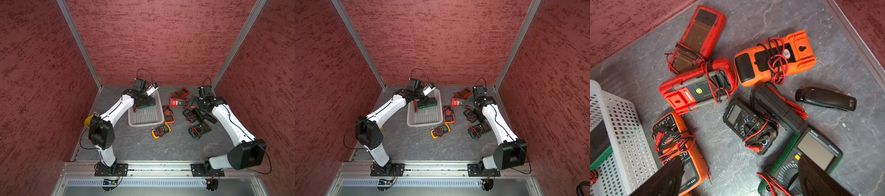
Question: What left-right and up-down translation of the end effector aligns it with the face-down orange meter seen at (774, 58), leaving depth alone? Reply in plain English.
Answer: Lining the jaws up with the face-down orange meter seen at (774, 58) requires a translation of 7.2 cm to the right and 4.0 cm up.

Question: depth from camera for the face-down orange meter seen at (774, 58)
Reply in plain English.
Answer: The estimated depth of the face-down orange meter seen at (774, 58) from the camera is 24.6 cm.

Question: gripper to the green meter seen at (814, 151): go left or go right? Reply in plain English.
Answer: In the photo, the green meter seen at (814, 151) is found to the right of the gripper.

Question: Please estimate how far the green meter seen at (814, 151) lies ahead of the gripper tips along its pointing axis. Reply in plain English.
Answer: The forward distance from the fingertips along the tool axis to the green meter seen at (814, 151) is 10.5 cm.

